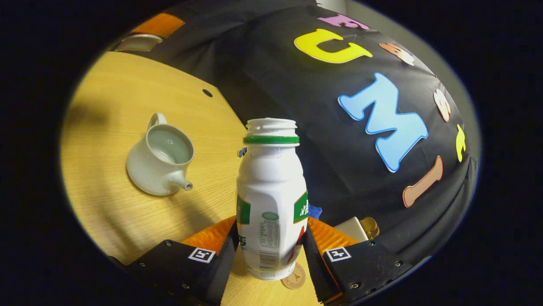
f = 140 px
est. distance the point at (332, 219) to the white toaster at (355, 228): 5 inches
distance from camera to the white toaster at (355, 228): 13 inches
the point at (190, 101) depth (from camera): 15 inches
the point at (190, 101) / the point at (273, 60) distance: 16 inches
the point at (179, 238) depth (from camera): 4 inches
sensor-to-point at (296, 220) distance: 3 inches
the point at (257, 158) z distance from camera: 3 inches
the point at (332, 219) distance to camera: 18 inches
